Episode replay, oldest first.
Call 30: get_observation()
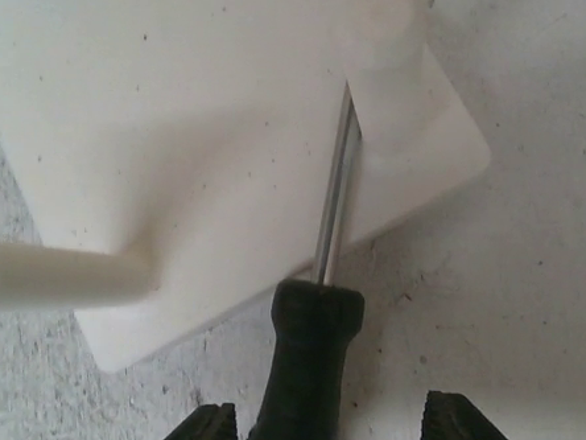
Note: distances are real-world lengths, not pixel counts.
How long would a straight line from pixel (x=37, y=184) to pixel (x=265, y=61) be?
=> about 2.9 inches
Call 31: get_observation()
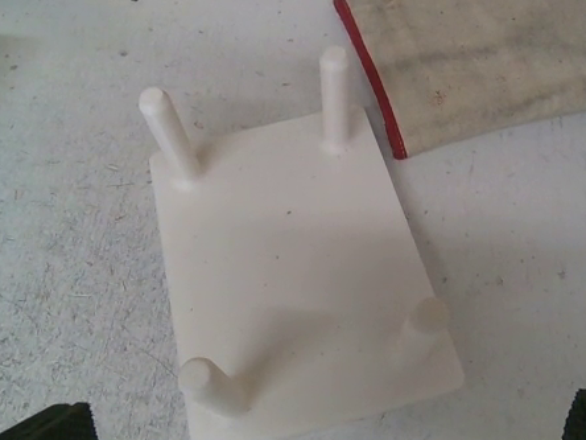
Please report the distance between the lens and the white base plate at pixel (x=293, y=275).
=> about 9.5 inches
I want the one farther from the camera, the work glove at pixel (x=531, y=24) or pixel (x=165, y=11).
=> pixel (x=165, y=11)
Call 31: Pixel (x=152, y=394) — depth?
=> about 9.3 inches
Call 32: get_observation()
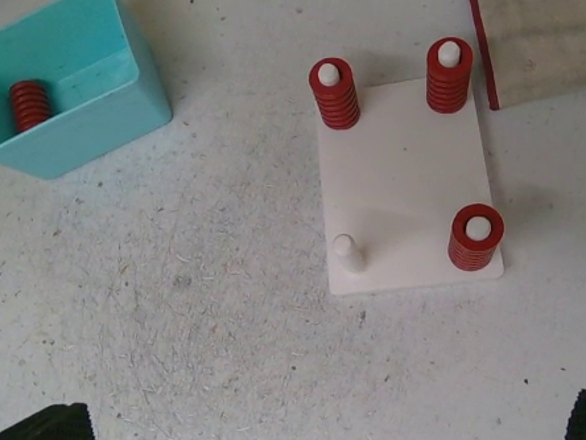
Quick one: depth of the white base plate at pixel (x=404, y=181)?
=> about 14.7 inches
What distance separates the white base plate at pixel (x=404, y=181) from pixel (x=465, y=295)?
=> about 3.6 inches
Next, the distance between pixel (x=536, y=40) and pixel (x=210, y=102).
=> about 10.4 inches
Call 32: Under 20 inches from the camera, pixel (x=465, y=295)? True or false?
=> true
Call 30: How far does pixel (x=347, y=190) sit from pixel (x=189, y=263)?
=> about 1.8 inches
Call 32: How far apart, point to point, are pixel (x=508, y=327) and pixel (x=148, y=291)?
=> about 10.7 inches
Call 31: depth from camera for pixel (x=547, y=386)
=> about 8.7 inches
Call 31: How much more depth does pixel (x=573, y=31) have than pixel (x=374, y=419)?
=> about 2.7 inches
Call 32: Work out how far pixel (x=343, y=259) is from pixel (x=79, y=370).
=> about 9.3 inches
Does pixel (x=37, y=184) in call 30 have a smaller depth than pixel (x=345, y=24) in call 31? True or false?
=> true
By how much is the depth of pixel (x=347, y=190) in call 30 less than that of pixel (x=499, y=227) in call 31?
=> 5.0 inches
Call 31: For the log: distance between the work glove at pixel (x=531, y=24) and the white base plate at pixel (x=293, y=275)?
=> about 8.2 inches
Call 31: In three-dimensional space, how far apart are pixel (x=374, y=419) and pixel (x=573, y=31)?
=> about 9.6 inches
